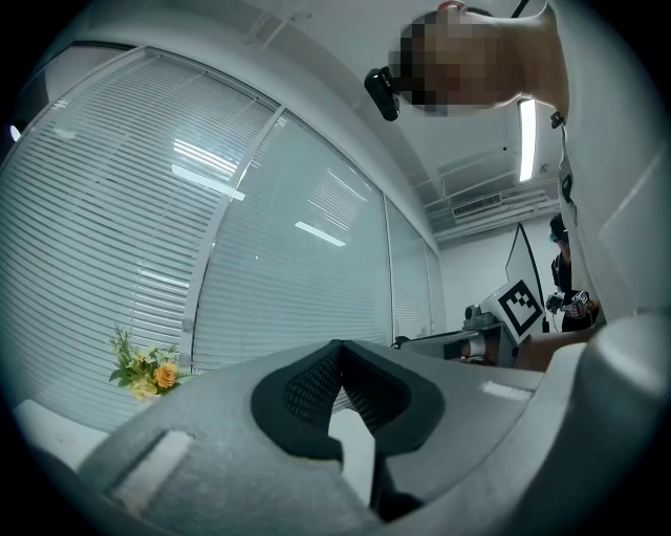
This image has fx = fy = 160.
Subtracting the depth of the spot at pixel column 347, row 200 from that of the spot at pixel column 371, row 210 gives 20 centimetres.
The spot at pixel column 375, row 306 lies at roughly 95 centimetres from the camera.
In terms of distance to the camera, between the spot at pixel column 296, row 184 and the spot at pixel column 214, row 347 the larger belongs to the spot at pixel column 296, row 184.
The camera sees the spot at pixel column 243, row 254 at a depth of 49 centimetres.
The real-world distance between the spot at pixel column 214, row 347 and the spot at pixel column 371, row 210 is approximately 123 centimetres.
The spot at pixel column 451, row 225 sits 270 centimetres from the camera.
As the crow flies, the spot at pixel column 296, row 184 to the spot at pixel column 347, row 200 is 38 centimetres.
